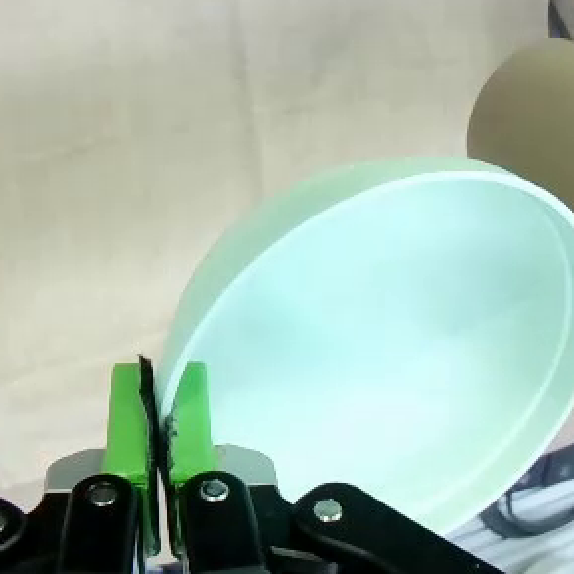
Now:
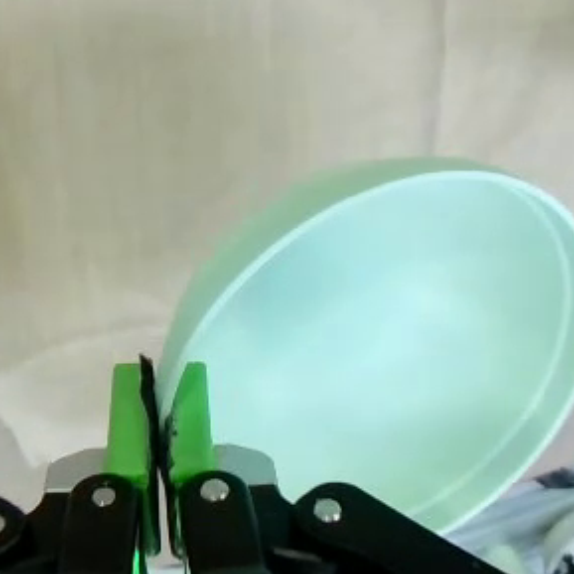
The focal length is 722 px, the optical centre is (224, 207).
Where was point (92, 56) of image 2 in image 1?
[11, 141]
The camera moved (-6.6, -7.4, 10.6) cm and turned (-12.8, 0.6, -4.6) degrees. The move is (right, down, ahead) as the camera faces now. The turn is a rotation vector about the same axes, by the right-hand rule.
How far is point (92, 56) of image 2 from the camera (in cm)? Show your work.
Same point in image 1: (11, 141)
Lens distortion: too large to triangulate
Estimated depth: about 25.8 cm
